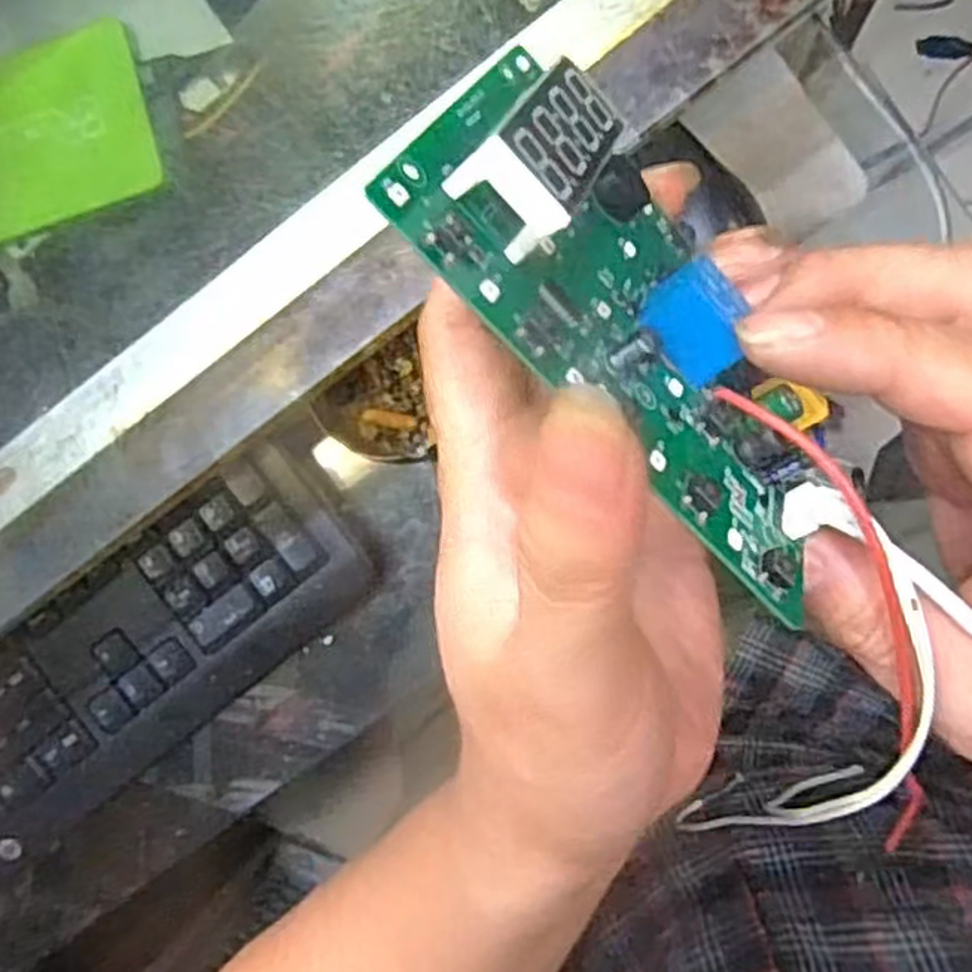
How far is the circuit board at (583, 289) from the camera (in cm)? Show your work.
Edges: (378, 173), (802, 626)
Physical span ~ 12.6 cm
Span in the image = sqrt((802 - 378)**2 + (626 - 173)**2) = 620 px
Focal length ~ 950 px
Distance = focal length * physical span / span in the image = 950 * 12.6 / 620 = 19.3 cm
